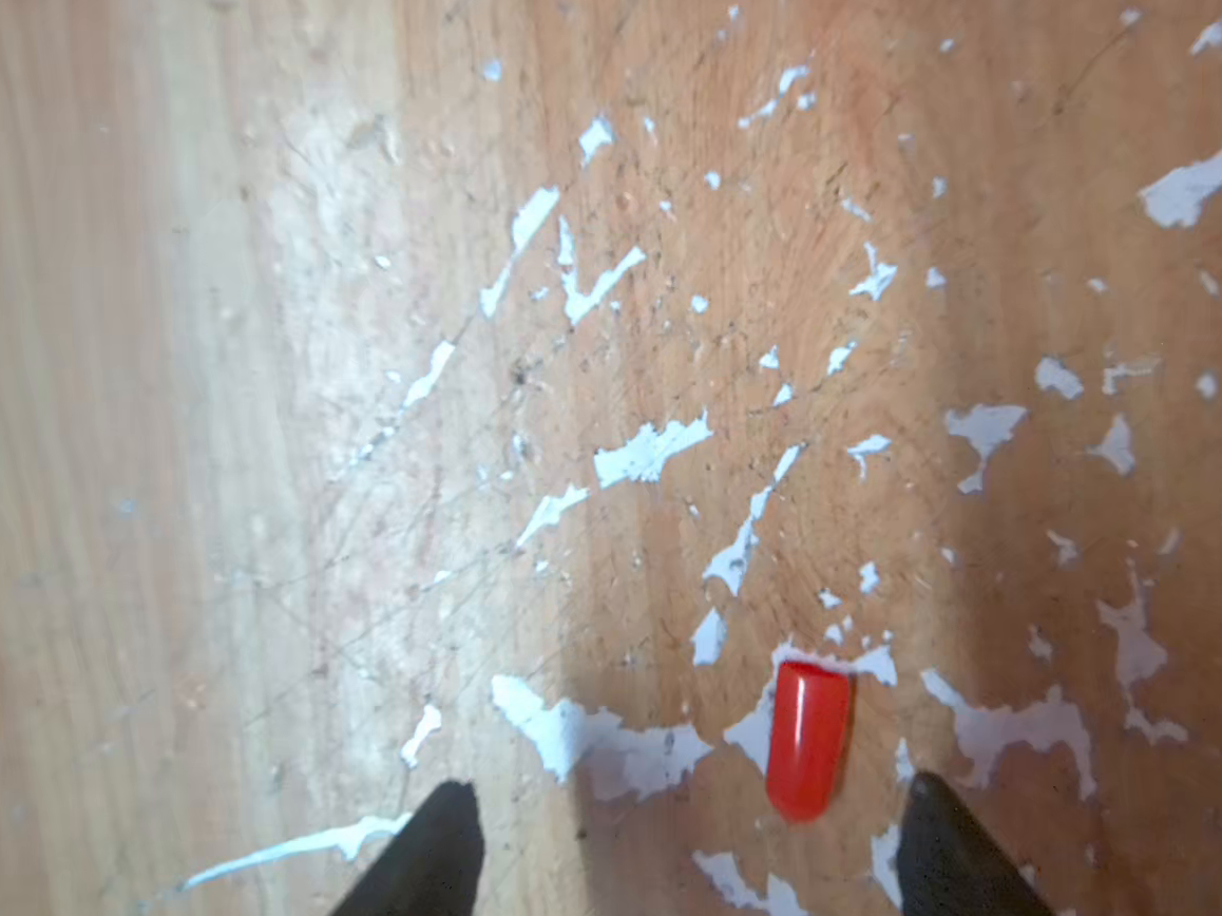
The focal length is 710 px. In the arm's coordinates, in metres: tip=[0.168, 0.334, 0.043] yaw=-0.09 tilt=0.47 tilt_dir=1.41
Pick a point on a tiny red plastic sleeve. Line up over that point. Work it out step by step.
Tiny red plastic sleeve: at (807, 740)
Spot straight below the gripper: (688, 718)
Offset right in the image: about 0.021 m
Offset up in the image: about -0.003 m
Image right, in the arm's axes = (cos(yaw), sin(yaw)) = (cos(-0.09), sin(-0.09)) = (0.996, -0.090)
Image up, in the arm's axes = (-sin(yaw), cos(yaw)) = (0.090, 0.996)
Move = offset right * image right + offset up * image up = 0.021 * (0.996, -0.090) + (-0.003) * (0.090, 0.996) = (0.021, -0.005) m
Goal = tip + move = (0.168, 0.334) + (0.021, -0.005) = (0.189, 0.329) m
Length of the move = sqrt(0.021^2 + (-0.005)^2) = 0.022 m
Already lined up (within 0.02 m)? 0.022 >= 0.02, so no
